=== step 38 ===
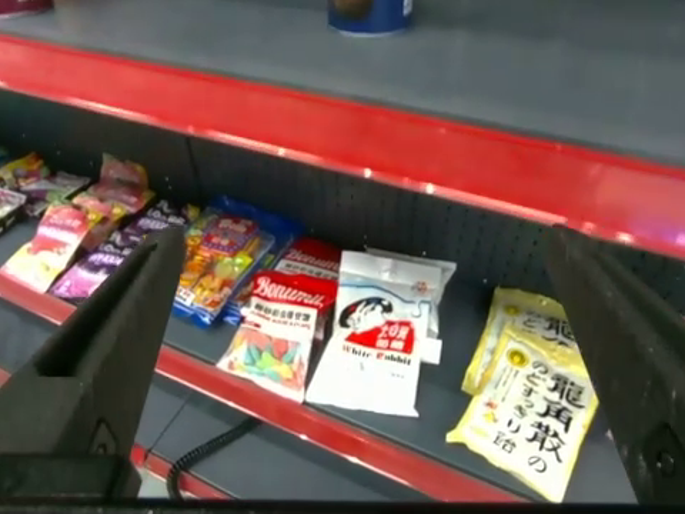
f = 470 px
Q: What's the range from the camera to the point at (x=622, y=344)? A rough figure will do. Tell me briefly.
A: About 9 cm.
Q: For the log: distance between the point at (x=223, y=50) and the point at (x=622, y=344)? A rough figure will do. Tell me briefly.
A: They're about 33 cm apart.
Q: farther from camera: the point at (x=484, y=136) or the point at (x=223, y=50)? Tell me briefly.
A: the point at (x=223, y=50)
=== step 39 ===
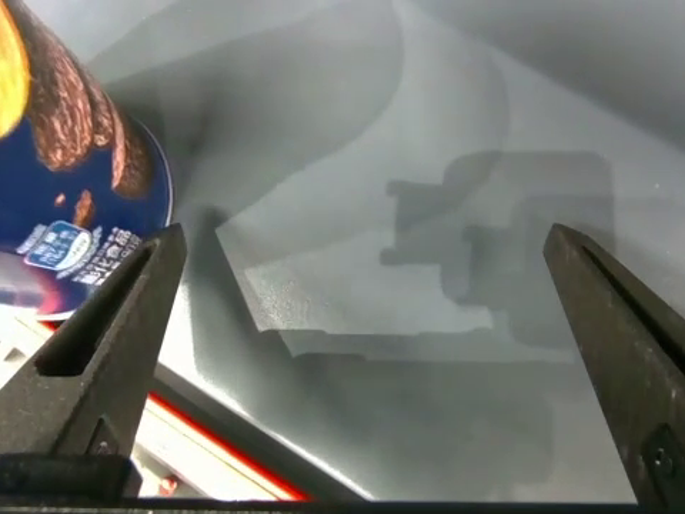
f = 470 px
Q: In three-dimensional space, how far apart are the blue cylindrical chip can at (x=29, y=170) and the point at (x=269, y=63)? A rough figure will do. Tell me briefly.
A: That's roughly 8 cm.
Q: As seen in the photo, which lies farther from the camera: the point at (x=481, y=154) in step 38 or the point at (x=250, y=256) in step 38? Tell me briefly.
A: the point at (x=250, y=256) in step 38
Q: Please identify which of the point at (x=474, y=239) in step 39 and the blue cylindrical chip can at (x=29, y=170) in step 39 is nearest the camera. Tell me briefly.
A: The blue cylindrical chip can at (x=29, y=170) in step 39 is nearer.
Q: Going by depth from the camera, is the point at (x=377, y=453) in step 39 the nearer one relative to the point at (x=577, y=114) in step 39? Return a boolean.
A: True
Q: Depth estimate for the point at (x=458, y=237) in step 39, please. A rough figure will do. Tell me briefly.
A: That's 14 cm.
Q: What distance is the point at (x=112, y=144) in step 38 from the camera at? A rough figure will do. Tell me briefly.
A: It's about 88 cm away.
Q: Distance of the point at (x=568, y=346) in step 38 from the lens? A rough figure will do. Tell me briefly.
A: 62 cm.
